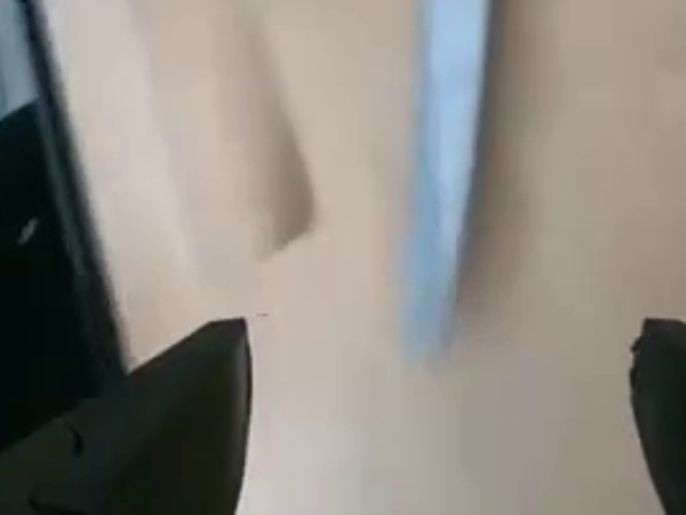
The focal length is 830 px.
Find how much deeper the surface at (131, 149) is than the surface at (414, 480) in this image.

Roughly 2.2 inches.

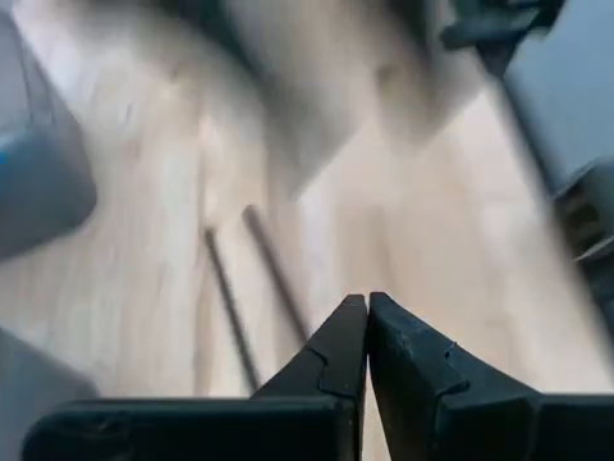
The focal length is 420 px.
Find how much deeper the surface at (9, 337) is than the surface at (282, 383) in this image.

Roughly 4.6 inches.

